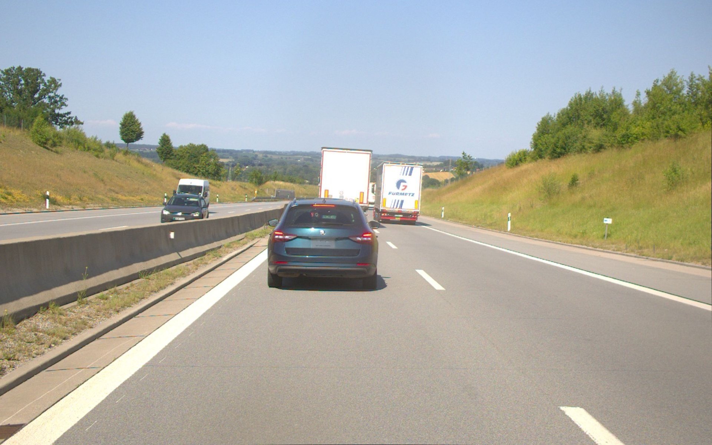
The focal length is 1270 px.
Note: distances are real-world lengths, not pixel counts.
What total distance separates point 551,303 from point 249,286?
520 centimetres

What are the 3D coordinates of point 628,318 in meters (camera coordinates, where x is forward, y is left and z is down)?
(16.74, -3.62, 1.32)

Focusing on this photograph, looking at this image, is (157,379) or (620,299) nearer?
(157,379)

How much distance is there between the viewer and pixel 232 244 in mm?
34751

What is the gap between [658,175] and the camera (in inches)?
2565

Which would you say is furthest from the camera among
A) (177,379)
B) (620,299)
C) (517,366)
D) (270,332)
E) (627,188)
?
(627,188)

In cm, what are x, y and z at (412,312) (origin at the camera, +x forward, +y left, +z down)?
(1691, -78, 125)

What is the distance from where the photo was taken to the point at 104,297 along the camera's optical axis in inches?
688

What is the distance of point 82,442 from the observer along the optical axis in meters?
7.84

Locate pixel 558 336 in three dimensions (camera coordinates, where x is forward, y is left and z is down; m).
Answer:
(14.23, -2.29, 1.32)

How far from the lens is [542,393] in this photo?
10099 mm

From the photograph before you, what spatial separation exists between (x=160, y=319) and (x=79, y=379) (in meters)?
5.22

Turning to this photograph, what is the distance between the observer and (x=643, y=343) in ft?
45.0

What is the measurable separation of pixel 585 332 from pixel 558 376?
391cm

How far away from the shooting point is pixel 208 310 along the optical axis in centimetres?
1688

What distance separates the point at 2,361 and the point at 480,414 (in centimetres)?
434

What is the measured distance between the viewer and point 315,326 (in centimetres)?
1493

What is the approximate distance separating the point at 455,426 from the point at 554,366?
3265 millimetres

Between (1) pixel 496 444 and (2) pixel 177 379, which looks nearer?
(1) pixel 496 444

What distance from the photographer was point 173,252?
82.6 ft

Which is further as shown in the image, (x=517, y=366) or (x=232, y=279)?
(x=232, y=279)

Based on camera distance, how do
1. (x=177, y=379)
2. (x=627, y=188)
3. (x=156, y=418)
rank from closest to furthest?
1. (x=156, y=418)
2. (x=177, y=379)
3. (x=627, y=188)

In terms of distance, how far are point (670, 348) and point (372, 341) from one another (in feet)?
10.3
